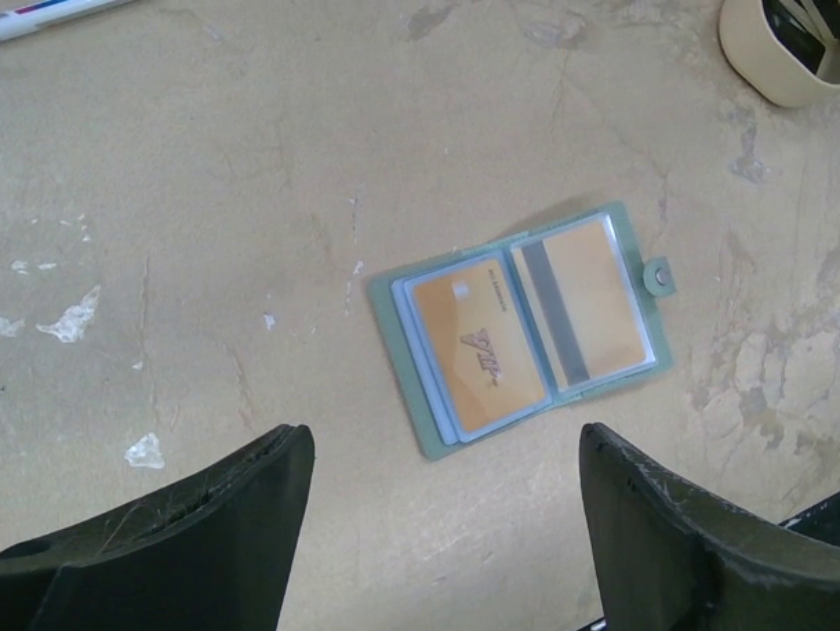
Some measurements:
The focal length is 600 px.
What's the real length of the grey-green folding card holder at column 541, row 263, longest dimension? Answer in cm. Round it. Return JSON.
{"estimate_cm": 16}
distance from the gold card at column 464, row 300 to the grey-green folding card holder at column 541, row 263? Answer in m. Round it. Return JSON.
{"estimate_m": 0.05}
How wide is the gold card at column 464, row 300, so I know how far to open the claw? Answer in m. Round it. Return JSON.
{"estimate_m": 0.05}
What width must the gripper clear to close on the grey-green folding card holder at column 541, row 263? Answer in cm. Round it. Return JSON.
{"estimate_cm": 10}
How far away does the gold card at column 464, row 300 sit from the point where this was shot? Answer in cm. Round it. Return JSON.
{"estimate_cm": 33}
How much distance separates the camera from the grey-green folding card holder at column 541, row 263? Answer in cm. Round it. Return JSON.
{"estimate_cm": 34}
